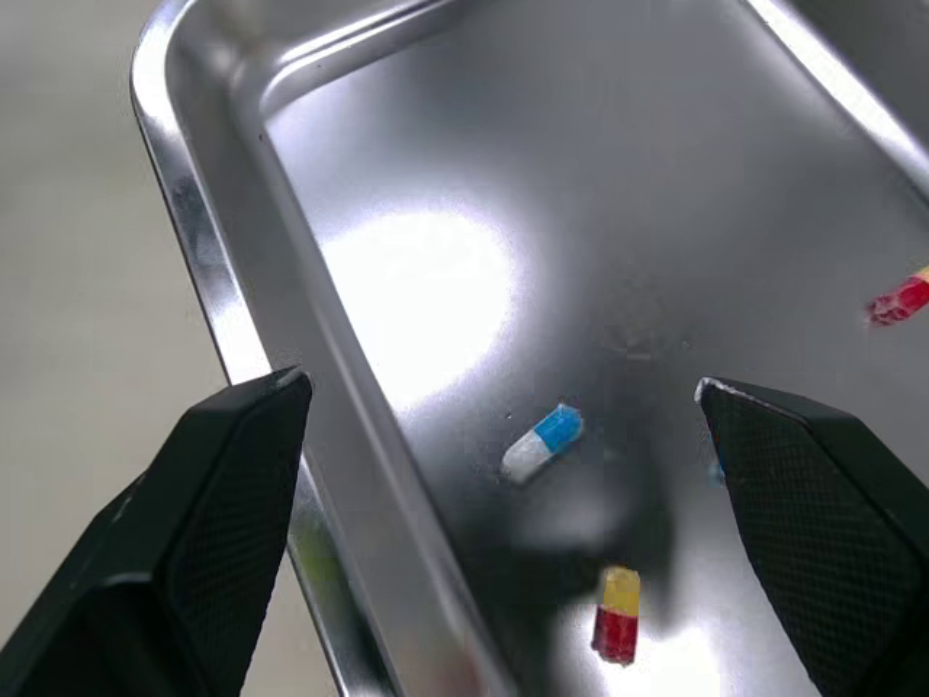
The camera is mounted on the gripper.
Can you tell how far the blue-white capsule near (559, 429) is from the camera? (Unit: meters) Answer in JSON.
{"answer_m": 0.145}
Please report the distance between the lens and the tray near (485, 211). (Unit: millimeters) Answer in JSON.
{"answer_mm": 168}
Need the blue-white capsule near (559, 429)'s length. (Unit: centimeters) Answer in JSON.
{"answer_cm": 2.5}
